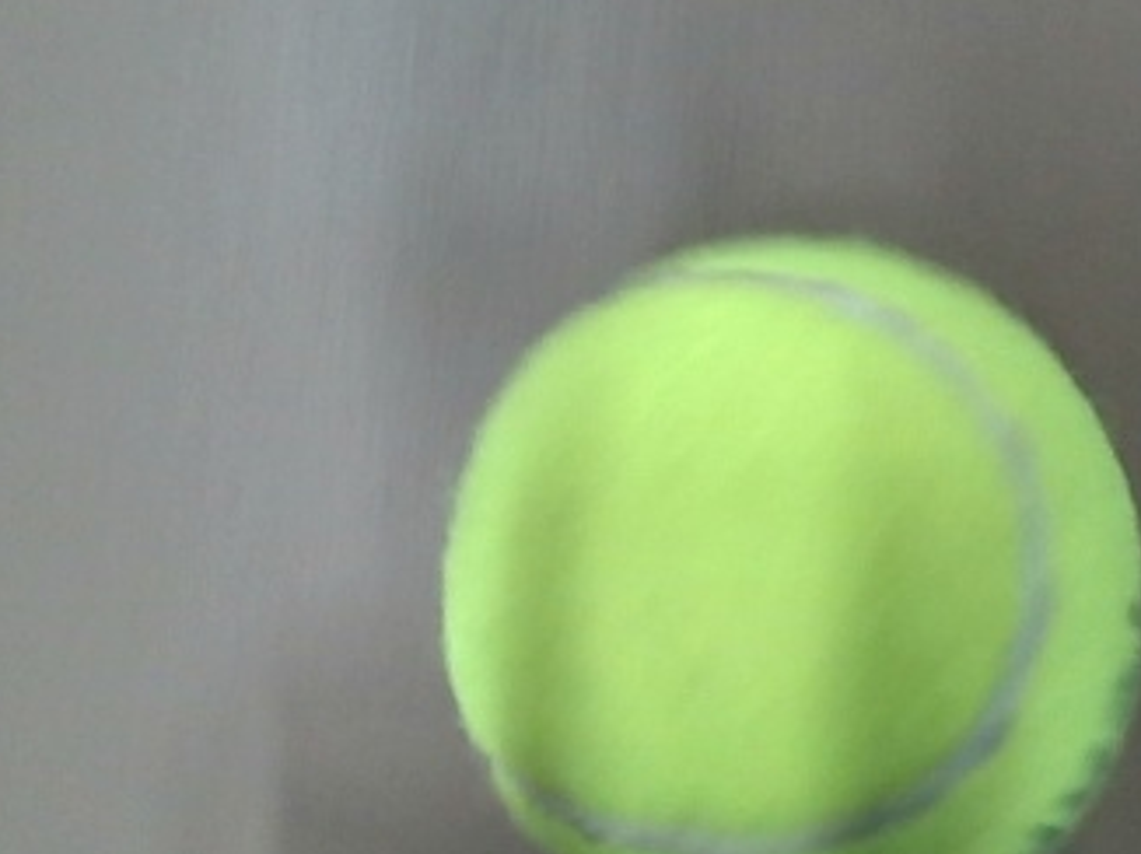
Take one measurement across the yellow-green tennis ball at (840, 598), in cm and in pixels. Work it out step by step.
True size ≈ 6.2 cm
Opposite edges: (446, 598), (1139, 598)
Size in the image = 1139 - 446 = 693 px
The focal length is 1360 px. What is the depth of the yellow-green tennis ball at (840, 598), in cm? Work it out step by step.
Depth = focal length * true size / size in the image = 1360 * 6.2 / 693 = 12.2 cm
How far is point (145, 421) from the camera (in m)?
0.159
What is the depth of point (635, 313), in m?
0.120
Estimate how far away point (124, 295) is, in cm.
15.8
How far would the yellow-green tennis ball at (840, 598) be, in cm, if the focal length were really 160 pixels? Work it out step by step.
Depth = focal length * true size / size in the image = 160 * 6.2 / 693 = 1.4 cm
